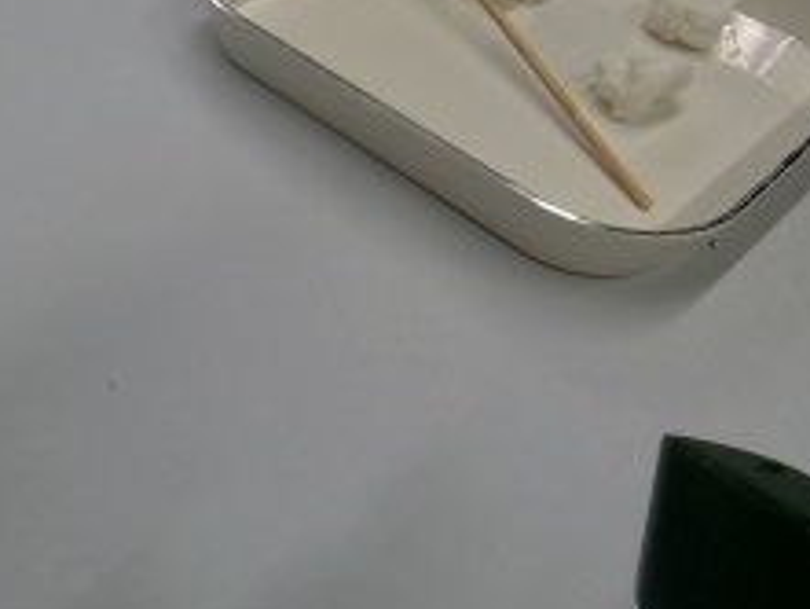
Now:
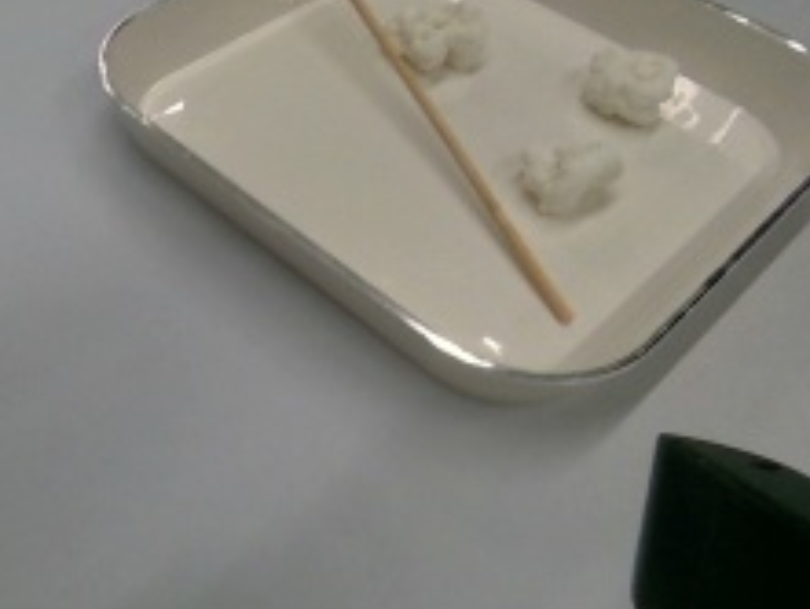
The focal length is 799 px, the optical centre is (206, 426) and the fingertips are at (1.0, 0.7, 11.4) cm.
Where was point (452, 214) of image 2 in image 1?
[535, 120]
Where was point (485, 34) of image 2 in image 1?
out of view
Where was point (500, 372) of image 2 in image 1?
[594, 226]
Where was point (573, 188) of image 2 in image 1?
[646, 94]
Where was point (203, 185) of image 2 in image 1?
[299, 81]
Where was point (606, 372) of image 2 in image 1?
[693, 231]
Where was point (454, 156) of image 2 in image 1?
[533, 68]
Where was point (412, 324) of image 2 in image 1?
[511, 188]
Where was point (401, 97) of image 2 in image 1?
[479, 20]
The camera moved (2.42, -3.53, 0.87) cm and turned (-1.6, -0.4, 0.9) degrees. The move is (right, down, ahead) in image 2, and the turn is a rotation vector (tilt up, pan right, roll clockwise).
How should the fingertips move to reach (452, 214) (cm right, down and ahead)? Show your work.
In image 1: (535, 120)
Lens distortion: small
Corrected for the turn = (535, 120) rotated by (1.6, 0.4, -0.9) degrees = (540, 88)
Shift in y = 88 - 214 = -126 px
Pixels from centre = 88 - 426 = -338 px
Depth = (focal length * move down - pixels from centre * move ahead) / shift = (799 * (-3.53) - (-338) * 0.87) / (-126) = (-2820.47 - (-294.06)) / (-126) = -2526.41 / (-126) = 20.1 cm
Right of the camera = (x - centre x) * depth / focal length = (452 - 206) * 20.1 / 799 = 6.2 cm
Down from the camera = (y - centre y) * depth / focal length = (214 - 426) * 20.1 / 799 = -5.3 cm
From the fingertips = (right, down, depth) - fingertips = (6.2, -5.3, 20.1) - (1.0, 0.7, 11.4) = (5.2, -6.0, 8.7) cm
Would the fingertips close on that exact spot? no
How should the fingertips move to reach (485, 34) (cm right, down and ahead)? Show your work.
In image 1: out of view, so can't triangulate
Estimated depth ~ 22.0 cm
Right of the camera ~ 7.8 cm
Down from the camera ~ -10.9 cm
From the fingertips = (right, down, depth) - fingertips = (7.8, -10.9, 22.0) - (1.0, 0.7, 11.4) = (6.8, -11.6, 10.6) cm
Would the fingertips close on that exact spot? no
